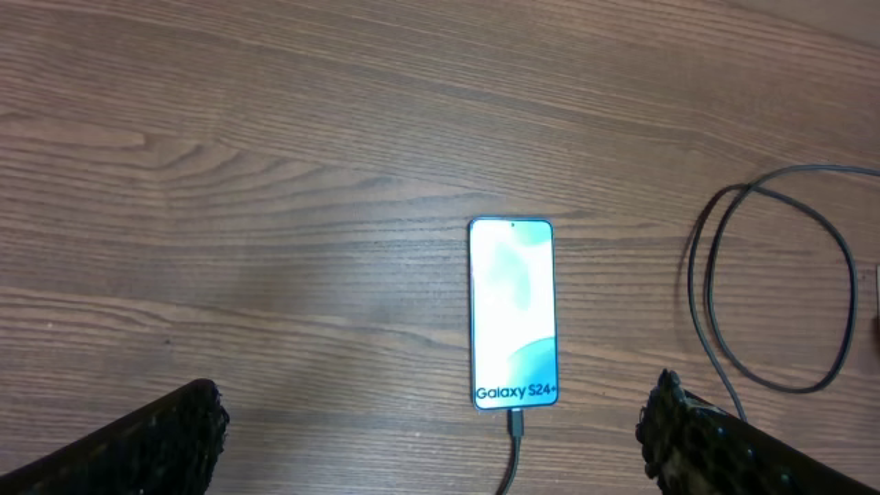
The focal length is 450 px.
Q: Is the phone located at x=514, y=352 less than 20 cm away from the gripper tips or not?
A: nope
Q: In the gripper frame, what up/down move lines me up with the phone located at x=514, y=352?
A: down: 16.9 cm
